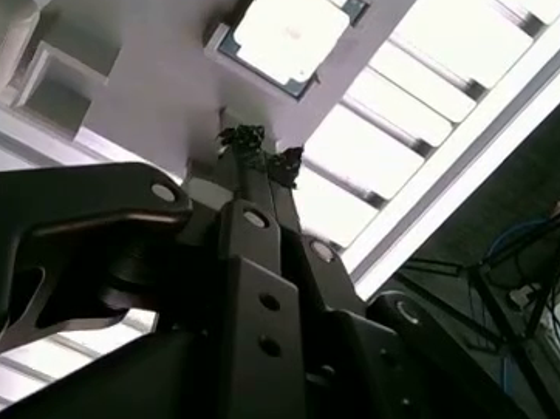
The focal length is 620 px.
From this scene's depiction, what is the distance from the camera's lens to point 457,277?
1361mm

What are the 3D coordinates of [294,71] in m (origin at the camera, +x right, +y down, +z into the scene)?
(0.006, -0.066, 0.299)

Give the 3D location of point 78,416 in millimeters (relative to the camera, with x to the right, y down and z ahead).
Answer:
(-22, 23, 66)

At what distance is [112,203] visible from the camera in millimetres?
102

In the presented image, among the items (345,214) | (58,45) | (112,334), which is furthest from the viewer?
(112,334)

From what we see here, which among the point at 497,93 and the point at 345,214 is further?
the point at 345,214

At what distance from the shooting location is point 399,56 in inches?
12.68

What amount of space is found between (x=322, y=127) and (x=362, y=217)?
0.212ft

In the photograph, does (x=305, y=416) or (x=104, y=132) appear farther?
(x=104, y=132)

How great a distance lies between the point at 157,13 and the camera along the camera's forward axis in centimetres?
29.1

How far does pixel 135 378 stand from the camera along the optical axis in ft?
0.25

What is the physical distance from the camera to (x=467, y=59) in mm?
327

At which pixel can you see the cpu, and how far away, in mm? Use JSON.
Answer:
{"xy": [293, 22], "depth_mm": 285}

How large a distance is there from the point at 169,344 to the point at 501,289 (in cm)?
146.0

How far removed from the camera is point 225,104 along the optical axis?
318 millimetres

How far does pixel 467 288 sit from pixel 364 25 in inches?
45.89

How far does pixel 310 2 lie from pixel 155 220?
0.669 ft

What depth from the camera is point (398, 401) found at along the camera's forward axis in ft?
0.28
